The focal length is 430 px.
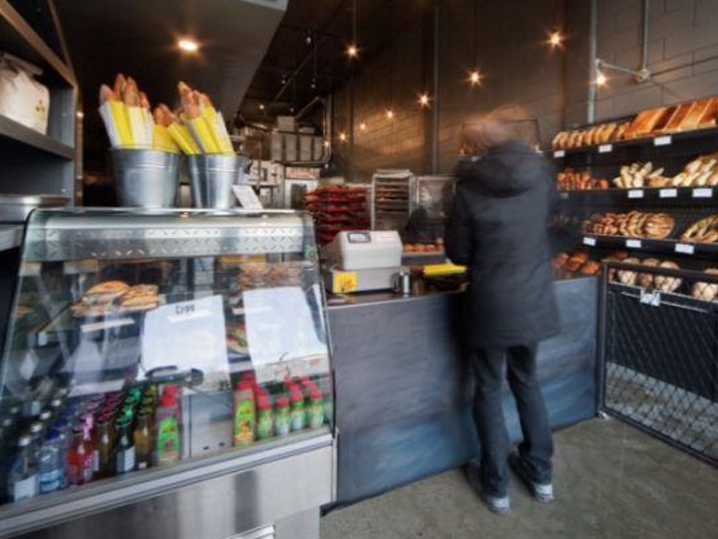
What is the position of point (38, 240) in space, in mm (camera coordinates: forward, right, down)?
(1142, -873, -80)

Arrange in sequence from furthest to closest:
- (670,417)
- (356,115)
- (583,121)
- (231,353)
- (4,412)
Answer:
(356,115), (583,121), (670,417), (231,353), (4,412)

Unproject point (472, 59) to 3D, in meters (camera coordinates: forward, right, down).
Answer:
(6.22, 1.65, -3.06)

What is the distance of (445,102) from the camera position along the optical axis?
6856 millimetres

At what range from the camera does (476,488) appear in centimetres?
214

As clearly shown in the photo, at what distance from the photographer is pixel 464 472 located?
2.28m

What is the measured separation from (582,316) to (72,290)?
2744mm

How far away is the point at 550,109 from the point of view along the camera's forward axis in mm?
4894

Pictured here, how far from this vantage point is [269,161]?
8.99 meters

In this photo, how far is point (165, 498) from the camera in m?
1.19

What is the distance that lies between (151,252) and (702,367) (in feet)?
12.5

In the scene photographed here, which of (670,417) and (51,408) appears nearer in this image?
(51,408)

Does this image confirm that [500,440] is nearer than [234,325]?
No

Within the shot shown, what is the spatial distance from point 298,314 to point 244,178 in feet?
2.08

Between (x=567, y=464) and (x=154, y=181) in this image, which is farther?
(x=567, y=464)

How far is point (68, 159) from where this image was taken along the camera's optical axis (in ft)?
6.67

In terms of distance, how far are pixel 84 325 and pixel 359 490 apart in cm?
140

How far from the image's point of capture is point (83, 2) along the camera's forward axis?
5.77 ft

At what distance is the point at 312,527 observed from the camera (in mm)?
1445

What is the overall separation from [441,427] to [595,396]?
1310mm

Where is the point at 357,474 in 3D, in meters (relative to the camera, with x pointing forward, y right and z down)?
(2.01, -0.01, 0.95)

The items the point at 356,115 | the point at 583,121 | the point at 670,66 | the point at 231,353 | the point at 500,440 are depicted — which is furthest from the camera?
the point at 356,115

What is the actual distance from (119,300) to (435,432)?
5.30ft
